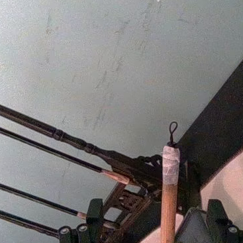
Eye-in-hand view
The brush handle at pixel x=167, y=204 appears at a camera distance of 22.4 centimetres.
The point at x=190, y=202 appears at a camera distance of 32.9 centimetres.
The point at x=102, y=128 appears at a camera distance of 52.4 centimetres.
